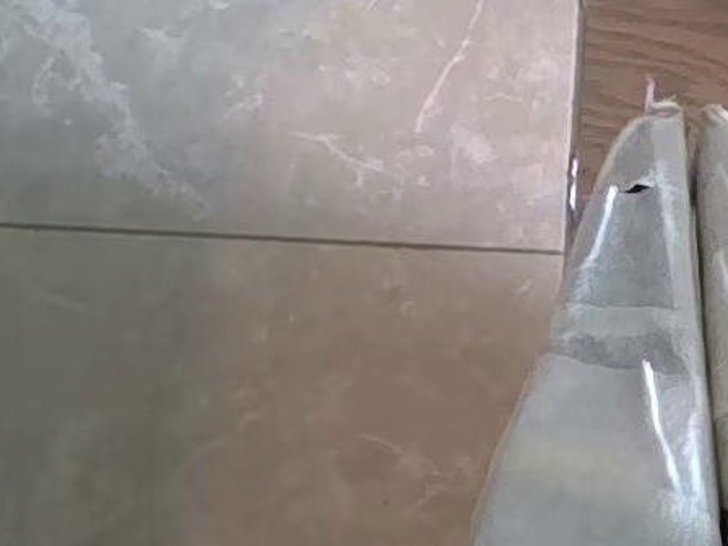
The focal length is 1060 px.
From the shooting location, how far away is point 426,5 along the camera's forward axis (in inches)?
28.09

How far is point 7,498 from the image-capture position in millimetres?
729

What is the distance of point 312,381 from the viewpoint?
2.265 ft

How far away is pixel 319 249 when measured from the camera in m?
0.703

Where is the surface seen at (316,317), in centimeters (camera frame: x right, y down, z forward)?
(-2.5, 2.8, 69.6)

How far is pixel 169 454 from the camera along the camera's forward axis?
27.76 inches

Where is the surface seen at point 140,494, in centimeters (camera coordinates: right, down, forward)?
(-13.1, 13.7, 70.6)

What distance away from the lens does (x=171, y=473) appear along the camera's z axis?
703 mm

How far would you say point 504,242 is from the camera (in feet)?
2.223

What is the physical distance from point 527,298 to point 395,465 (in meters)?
0.132

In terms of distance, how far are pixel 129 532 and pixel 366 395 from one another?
0.168 meters

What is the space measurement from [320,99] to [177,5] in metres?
0.124

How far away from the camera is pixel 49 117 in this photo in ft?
2.488

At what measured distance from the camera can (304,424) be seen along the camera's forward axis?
0.687m

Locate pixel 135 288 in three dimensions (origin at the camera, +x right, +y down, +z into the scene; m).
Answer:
(-0.140, 0.009, 0.727)

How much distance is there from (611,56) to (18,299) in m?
0.421

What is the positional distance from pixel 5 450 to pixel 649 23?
0.500 m
